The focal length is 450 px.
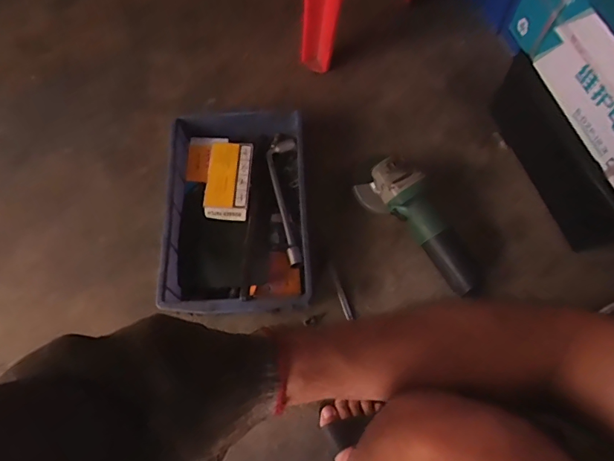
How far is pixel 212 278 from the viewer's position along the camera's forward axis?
740mm

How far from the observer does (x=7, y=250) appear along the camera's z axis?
804 mm

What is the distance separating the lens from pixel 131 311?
28.98 inches

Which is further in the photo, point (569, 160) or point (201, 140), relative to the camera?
point (201, 140)

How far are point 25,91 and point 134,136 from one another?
31.9cm

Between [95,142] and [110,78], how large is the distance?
0.164m

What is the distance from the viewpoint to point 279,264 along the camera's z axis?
774 mm

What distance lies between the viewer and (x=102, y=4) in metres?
1.118

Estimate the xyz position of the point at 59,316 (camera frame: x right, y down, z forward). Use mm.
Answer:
(-407, 141, 736)

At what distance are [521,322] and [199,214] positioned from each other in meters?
0.567

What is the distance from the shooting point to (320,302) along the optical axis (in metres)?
0.761

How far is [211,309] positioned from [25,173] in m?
0.512

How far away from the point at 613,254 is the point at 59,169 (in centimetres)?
104.6

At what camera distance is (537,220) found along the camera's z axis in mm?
830

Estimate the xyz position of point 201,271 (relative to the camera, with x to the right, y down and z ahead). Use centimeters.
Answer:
(-17.7, 6.8, 75.0)

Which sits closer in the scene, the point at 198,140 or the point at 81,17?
the point at 198,140

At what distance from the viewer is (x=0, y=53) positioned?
3.503 feet

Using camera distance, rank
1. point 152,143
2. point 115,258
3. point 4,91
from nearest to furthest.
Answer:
point 115,258, point 152,143, point 4,91

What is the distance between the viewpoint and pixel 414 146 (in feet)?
3.318

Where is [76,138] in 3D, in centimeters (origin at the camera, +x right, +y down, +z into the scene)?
(-47.4, -18.9, 92.1)

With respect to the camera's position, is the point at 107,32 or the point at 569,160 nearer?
the point at 569,160

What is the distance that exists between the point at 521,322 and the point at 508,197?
22.53 inches

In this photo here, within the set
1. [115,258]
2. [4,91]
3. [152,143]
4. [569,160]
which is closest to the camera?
[569,160]
